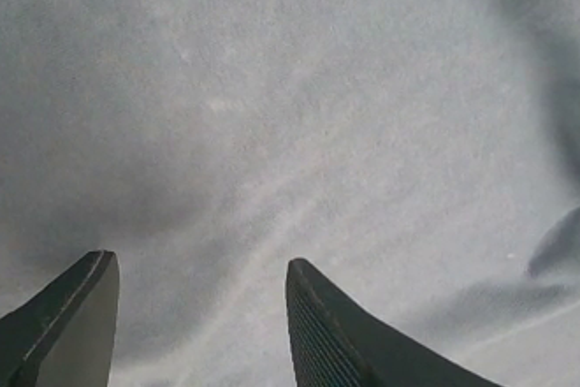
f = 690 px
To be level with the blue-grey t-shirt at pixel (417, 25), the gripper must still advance 2.0 inches.
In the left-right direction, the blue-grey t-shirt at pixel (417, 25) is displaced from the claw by 2.0 inches to the right.
